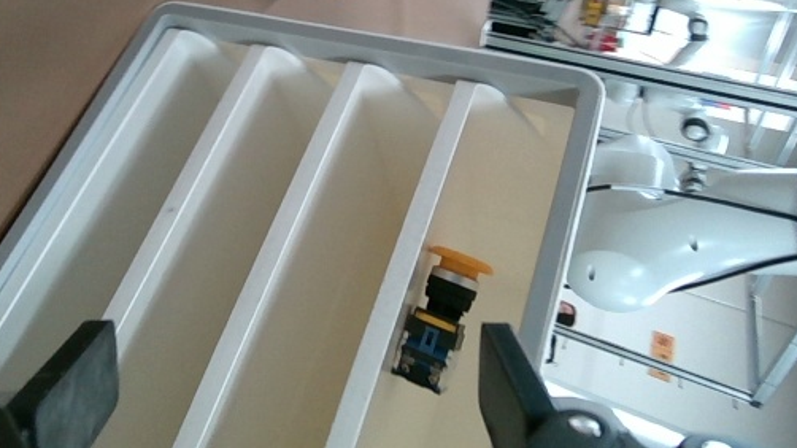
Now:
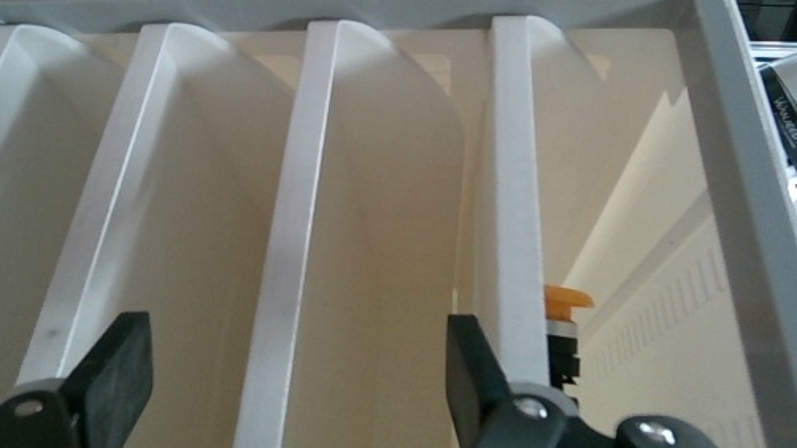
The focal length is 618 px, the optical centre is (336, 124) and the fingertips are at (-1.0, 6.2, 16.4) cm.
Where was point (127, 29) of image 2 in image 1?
[244, 43]
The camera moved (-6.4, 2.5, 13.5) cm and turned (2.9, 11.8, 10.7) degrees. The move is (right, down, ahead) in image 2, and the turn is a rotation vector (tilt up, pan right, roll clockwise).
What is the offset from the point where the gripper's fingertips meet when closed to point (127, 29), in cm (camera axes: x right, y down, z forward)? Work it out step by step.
In image 1: (244, 43)
Lens distortion: small
Corrected for the turn = (244, 43) rotated by (-2.9, -11.8, -10.7) degrees = (98, 103)
Disparity in y = 103 - 29 = 74 px
Pixels from centre = 103 - 124 = -21 px
Depth = (focal length × move down - pixels from centre × move ahead) / disparity = (618 × 2.5 - (-21) × 13.5) / 74 = (1545 - (-283.5)) / 74 = 1828.5 / 74 = 24.7 cm
Right of the camera = (x - centre x) × depth / focal length = (127 - 336) × 24.7 / 618 = -8.4 cm
Down from the camera = (y - centre y) × depth / focal length = (29 - 124) × 24.7 / 618 = -3.8 cm
Offset = (right, down, depth) - fingertips = (-8.4, -3.8, 24.7) - (-1.0, 6.2, 16.4) = (-7.4, -10.0, 8.3) cm
Is that point where the fingertips would close? no
